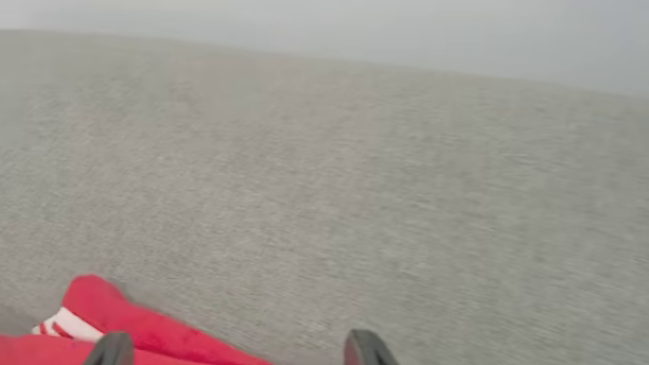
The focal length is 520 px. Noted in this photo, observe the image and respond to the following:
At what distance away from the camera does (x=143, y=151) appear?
1.151 ft

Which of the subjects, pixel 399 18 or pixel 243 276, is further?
pixel 399 18

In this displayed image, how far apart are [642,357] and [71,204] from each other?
312 mm

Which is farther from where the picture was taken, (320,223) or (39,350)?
(320,223)

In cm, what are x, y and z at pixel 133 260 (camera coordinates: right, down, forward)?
(-10.8, 4.3, 28.4)

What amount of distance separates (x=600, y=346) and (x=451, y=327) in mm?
58

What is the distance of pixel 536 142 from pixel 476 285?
0.108 meters

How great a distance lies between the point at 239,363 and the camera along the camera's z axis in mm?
227

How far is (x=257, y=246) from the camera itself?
282 mm

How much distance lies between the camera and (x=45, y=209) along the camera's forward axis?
32.2 cm

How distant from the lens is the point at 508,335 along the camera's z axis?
238mm

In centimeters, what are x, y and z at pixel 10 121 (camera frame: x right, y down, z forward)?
(-25.8, -5.3, 40.4)

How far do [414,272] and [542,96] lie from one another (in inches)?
6.27

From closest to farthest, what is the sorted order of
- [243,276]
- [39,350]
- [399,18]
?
[39,350] < [243,276] < [399,18]

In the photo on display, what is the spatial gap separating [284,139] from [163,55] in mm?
168

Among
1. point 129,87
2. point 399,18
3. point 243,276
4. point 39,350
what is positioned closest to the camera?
point 39,350

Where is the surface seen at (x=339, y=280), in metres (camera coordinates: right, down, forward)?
(0.007, 0.048, 0.262)

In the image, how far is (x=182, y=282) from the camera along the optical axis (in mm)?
269

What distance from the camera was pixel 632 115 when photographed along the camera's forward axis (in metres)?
0.338

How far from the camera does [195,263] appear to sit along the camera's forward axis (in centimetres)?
27.8

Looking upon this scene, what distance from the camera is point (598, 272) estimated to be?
0.850 feet

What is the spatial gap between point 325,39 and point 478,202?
1.118ft

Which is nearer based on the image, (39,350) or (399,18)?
(39,350)
